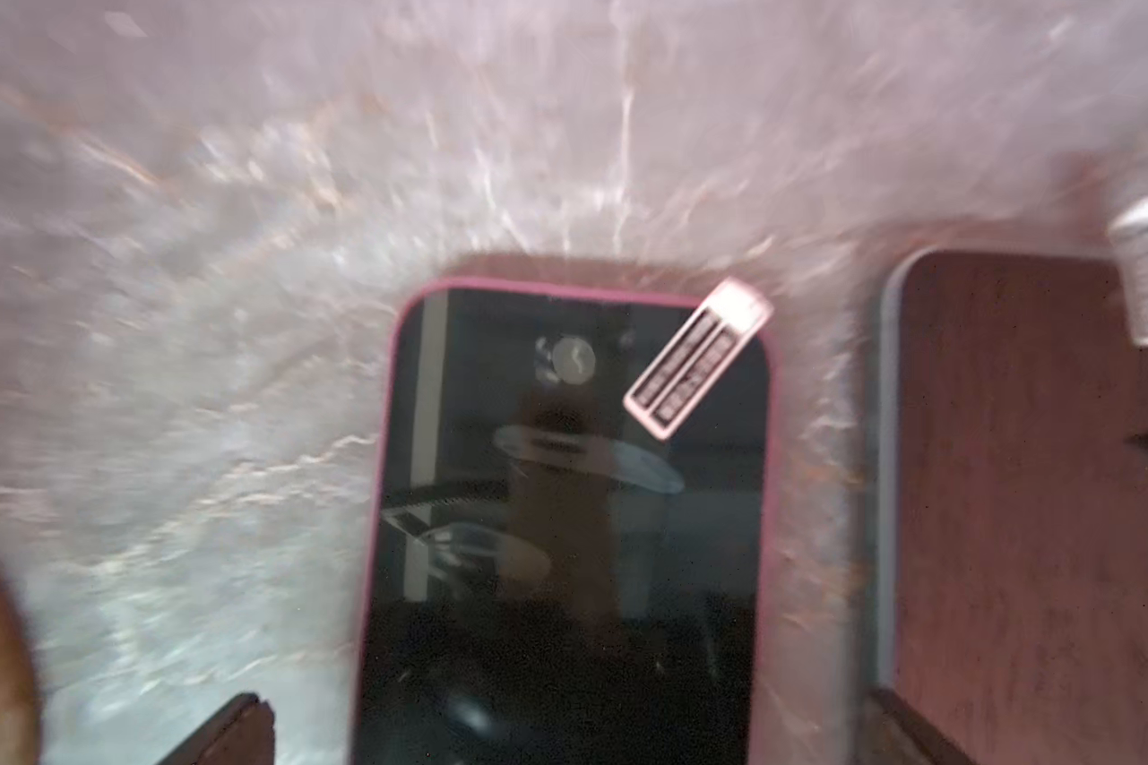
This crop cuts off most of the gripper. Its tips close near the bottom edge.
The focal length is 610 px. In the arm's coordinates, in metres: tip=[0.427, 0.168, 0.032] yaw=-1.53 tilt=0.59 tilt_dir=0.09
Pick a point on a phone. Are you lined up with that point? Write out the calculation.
Phone: pixel (548, 740)
Going straight down, the gripper lands at: (548, 702)
Offset right in the image ≈ 0.000 m
Offset up in the image ≈ -0.006 m
Image right, in the arm's axes = (cos(yaw), sin(yaw)) = (cos(-1.53), sin(-1.53)) = (0.041, -0.999)
Image up, in the arm's axes = (-sin(yaw), cos(yaw)) = (0.999, 0.041)
Move = offset right × image right + offset up × image up = 0.000 × (0.041, -0.999) + (-0.006) × (0.999, 0.041) = (-0.006, 0.000) m
Goal = tip + move = (0.427, 0.168) + (-0.006, 0.000) = (0.421, 0.168) m
Length of the move = √((-0.006)² + 0.000²) = 0.006 m
Lined up (within 0.02 m)? 0.006 < 0.02, so yes
